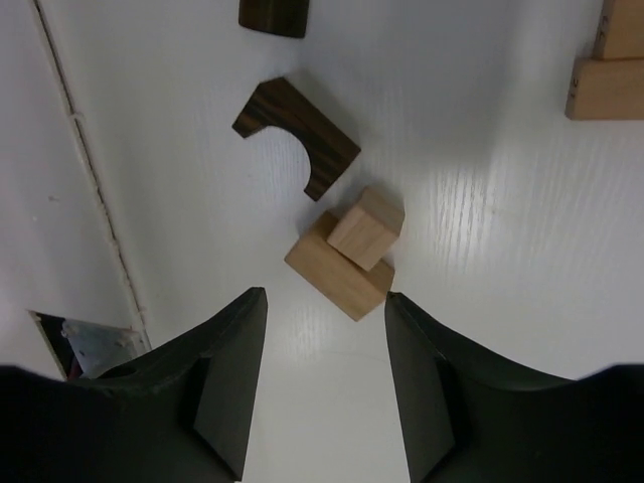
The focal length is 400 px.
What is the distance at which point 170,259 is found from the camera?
300 millimetres

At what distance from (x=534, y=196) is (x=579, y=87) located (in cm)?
5.7

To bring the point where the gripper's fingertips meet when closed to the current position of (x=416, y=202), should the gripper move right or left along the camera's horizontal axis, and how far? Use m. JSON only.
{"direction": "right", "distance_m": 0.052}

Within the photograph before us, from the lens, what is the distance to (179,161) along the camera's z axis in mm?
257

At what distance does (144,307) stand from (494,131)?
0.978 feet

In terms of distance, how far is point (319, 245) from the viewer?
22.2 cm

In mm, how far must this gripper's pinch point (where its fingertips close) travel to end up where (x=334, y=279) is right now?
82

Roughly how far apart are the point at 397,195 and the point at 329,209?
1.69 inches

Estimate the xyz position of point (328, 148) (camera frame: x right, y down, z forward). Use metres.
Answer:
(0.000, -0.048, 0.196)

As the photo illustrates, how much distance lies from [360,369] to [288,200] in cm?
14.2

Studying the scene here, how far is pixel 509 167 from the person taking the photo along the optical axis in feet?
0.667

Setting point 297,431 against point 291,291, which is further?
point 297,431

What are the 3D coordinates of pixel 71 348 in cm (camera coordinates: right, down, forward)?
(-22.2, 8.8, 33.8)

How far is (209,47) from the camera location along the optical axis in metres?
0.216

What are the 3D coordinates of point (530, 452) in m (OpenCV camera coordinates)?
(0.027, 0.028, 0.052)

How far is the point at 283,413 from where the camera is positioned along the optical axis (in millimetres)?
353

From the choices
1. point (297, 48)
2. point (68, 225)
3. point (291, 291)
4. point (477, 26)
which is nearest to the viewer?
point (477, 26)

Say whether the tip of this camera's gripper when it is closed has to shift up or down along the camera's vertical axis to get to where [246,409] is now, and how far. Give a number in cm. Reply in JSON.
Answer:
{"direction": "down", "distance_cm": 3.0}

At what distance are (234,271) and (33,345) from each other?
276 millimetres

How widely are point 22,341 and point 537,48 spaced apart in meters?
0.509

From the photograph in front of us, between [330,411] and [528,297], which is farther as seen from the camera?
[330,411]

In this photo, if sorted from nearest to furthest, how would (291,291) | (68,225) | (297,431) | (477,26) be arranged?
(477,26)
(291,291)
(68,225)
(297,431)

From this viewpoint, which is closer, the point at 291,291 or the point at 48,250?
the point at 291,291

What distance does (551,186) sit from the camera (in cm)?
20.2

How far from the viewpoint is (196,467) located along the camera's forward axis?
7.9 centimetres

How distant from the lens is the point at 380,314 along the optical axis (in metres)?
0.271

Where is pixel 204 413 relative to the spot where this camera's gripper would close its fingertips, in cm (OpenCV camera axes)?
(-2.4, 1.4, -6.6)
